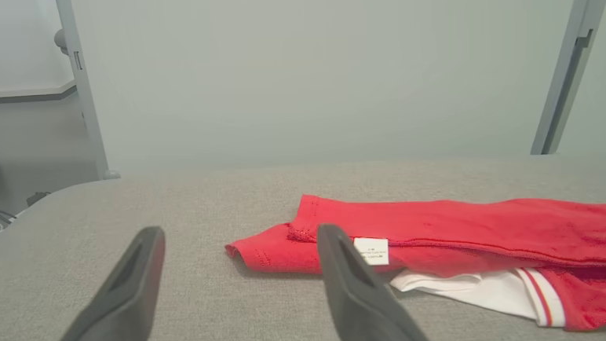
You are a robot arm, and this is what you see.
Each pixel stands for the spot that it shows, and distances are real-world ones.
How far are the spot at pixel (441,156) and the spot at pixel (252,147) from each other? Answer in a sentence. Taking depth into account, the spot at pixel (441,156) and the spot at pixel (252,147) are 43.1 centimeters apart.
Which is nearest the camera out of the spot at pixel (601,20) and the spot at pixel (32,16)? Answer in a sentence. Of the spot at pixel (601,20) and the spot at pixel (32,16), the lower depth value goes to the spot at pixel (601,20).
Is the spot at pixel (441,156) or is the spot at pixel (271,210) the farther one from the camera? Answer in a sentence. Comparing the spot at pixel (441,156) with the spot at pixel (271,210), the object at greater depth is the spot at pixel (441,156).
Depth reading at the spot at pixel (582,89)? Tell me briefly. The depth of the spot at pixel (582,89) is 91.6 centimeters.
